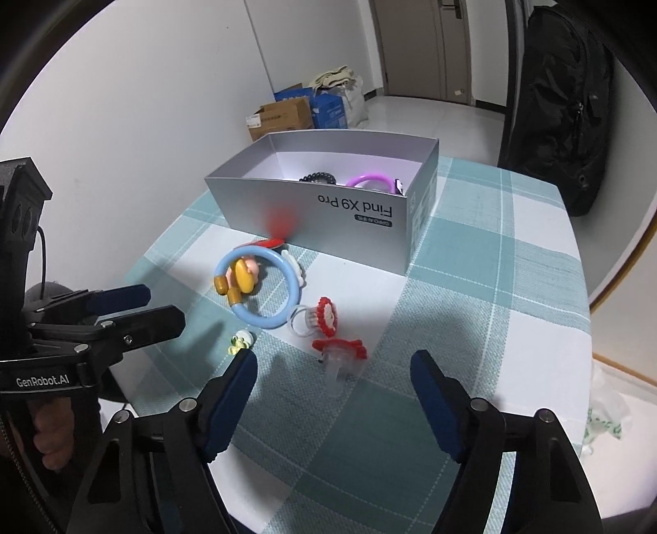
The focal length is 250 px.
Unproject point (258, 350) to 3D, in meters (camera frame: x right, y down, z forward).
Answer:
(-0.048, 0.041, 0.152)

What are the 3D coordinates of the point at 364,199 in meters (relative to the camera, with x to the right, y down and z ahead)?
(0.016, -0.047, 0.132)

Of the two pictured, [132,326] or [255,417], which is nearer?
[132,326]

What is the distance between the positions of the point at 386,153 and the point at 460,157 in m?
1.135

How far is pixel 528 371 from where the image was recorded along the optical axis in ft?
0.353

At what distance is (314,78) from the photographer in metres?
1.222

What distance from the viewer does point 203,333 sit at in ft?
0.545

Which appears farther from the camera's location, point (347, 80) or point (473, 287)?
point (347, 80)

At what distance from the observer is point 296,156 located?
0.246m

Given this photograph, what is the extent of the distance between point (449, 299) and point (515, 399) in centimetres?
7.6

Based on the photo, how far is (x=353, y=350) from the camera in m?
0.128

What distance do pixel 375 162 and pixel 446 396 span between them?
0.201m

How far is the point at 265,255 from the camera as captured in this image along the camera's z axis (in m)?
0.170

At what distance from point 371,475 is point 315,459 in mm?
30

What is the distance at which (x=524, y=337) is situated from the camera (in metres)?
0.120

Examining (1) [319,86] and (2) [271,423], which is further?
(1) [319,86]

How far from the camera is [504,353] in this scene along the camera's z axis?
0.119 meters
